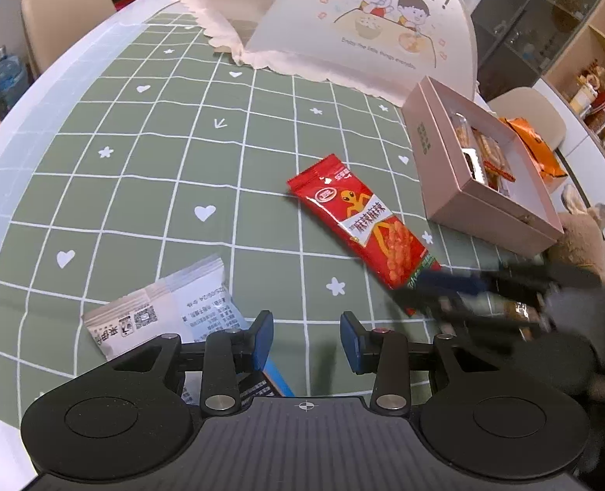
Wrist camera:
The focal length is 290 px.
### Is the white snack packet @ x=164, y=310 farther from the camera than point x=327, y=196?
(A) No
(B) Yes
(A) No

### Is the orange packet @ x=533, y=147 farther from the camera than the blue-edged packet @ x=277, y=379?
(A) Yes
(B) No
(A) Yes

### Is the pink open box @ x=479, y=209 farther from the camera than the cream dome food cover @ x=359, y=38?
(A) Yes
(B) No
(B) No

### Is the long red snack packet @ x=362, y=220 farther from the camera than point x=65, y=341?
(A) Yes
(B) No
(A) Yes

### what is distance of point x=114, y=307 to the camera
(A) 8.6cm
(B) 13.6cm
(B) 13.6cm

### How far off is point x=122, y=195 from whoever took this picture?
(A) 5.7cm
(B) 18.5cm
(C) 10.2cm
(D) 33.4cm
(B) 18.5cm

